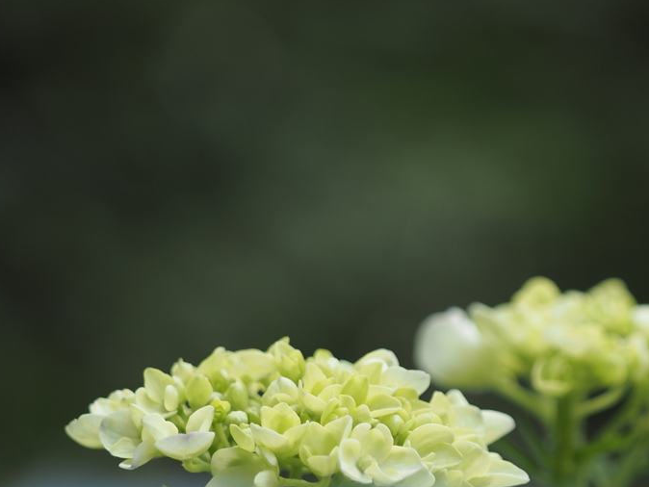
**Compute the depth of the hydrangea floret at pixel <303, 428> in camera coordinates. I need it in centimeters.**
about 34.0 cm

